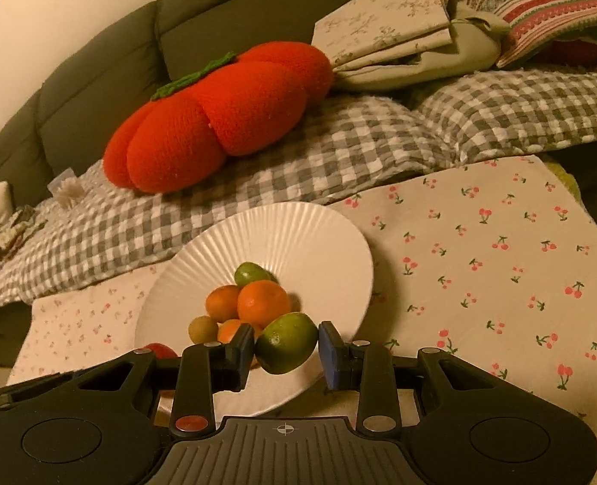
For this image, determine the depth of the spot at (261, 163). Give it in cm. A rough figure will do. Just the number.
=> 38
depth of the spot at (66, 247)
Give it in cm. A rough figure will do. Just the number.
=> 43
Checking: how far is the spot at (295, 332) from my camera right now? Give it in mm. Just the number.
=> 128
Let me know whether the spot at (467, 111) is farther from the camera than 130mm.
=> Yes.
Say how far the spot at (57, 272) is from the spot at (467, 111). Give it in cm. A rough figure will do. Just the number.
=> 66
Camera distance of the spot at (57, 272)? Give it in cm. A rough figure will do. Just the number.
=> 43
